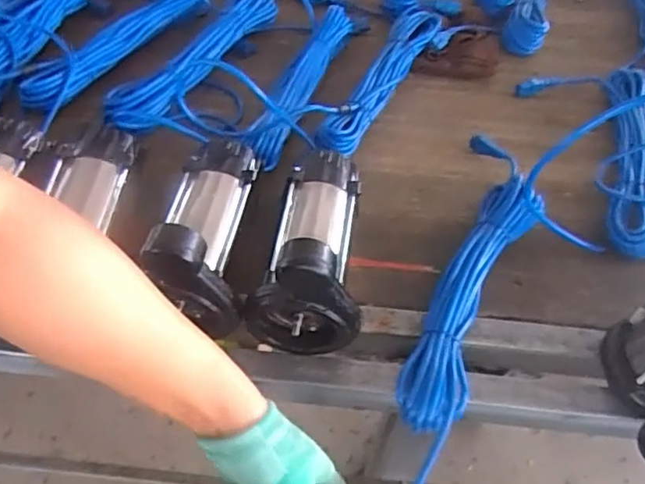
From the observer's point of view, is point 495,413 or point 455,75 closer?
point 495,413

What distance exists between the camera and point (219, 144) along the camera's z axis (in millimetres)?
755

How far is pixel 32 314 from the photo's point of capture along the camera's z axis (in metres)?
0.392

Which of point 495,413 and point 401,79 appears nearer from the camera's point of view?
point 495,413

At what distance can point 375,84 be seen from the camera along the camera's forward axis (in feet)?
2.851

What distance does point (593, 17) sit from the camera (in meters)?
1.021

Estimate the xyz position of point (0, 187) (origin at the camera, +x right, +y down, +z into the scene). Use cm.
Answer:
(-20.1, -3.4, 37.2)

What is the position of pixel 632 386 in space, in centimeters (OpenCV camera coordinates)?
(32.5, 15.2, 61.4)

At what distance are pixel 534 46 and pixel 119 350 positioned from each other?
84.0 cm

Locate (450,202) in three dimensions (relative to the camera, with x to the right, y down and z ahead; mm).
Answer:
(170, -52, 782)

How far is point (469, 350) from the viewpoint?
68.4 centimetres

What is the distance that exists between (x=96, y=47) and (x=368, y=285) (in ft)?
1.819

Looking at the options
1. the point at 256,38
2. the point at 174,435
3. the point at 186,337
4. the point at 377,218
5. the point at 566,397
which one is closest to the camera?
the point at 186,337

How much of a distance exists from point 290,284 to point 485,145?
0.417 meters

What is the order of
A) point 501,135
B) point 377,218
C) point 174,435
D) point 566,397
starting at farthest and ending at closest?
point 174,435 → point 501,135 → point 377,218 → point 566,397

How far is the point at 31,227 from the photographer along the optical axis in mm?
375

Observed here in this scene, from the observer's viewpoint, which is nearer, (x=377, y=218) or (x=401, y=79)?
(x=377, y=218)

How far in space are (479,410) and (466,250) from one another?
0.605 ft

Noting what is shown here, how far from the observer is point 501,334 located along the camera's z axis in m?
0.681

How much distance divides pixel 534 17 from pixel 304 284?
70.5 cm

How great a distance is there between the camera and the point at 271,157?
789 mm

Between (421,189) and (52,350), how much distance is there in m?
0.525

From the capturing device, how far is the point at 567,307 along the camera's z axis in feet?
2.342
